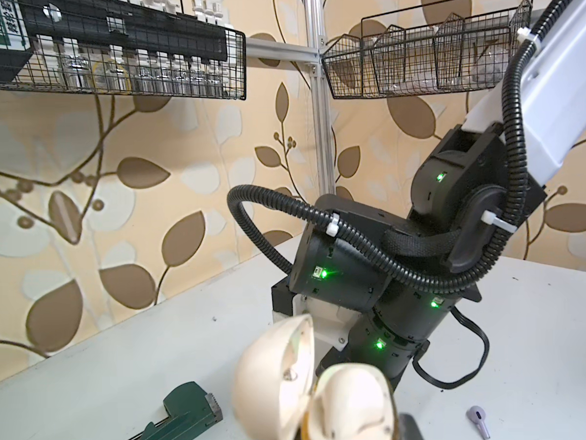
Seen from the camera, the spot at pixel 115,300 lies at a depth of 60.8 centimeters.
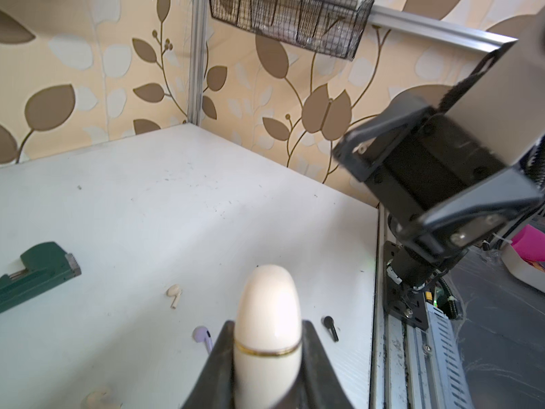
Seen from the camera, the lilac earbud at 203,334 lies at a depth of 27.5 centimeters.
